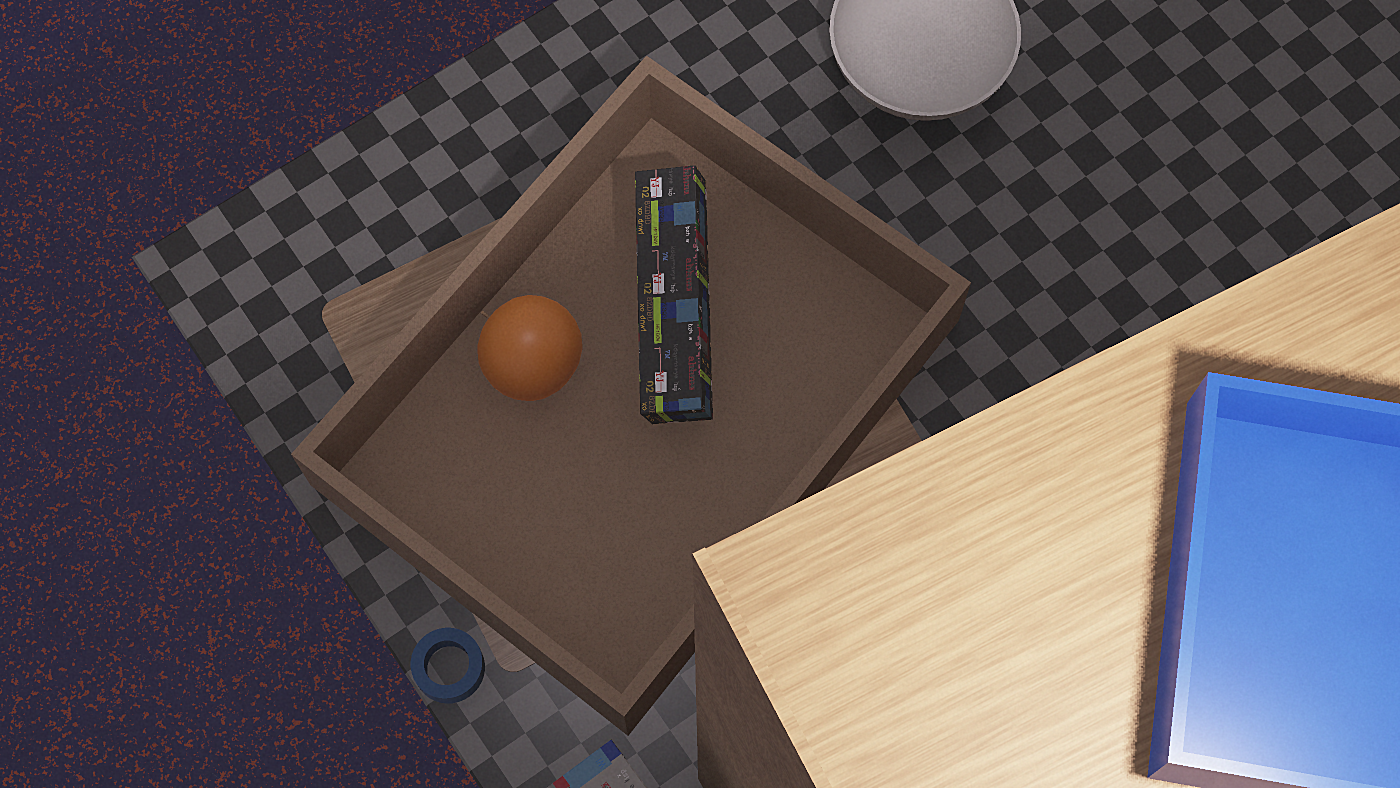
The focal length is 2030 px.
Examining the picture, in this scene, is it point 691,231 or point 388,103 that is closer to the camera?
point 691,231

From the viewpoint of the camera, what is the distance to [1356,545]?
0.848 meters

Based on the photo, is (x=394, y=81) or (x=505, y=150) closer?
(x=505, y=150)

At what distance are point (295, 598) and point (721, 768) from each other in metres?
1.126

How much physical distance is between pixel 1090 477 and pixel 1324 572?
0.103 meters

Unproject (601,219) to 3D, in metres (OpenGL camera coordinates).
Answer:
(-0.076, 0.134, -1.564)

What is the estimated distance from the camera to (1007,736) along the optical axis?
82.5 cm

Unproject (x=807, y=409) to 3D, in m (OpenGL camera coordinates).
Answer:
(0.080, -0.012, -1.511)

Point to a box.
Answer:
(673,295)

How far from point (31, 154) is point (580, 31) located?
105.5cm

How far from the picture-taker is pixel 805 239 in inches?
61.32

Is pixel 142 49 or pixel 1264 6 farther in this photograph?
pixel 142 49

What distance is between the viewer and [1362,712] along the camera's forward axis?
0.825m

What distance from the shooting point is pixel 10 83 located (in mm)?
2444

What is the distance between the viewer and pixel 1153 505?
858 mm

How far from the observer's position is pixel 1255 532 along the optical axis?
850 mm

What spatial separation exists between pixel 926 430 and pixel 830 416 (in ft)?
0.236

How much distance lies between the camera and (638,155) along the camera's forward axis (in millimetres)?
1582
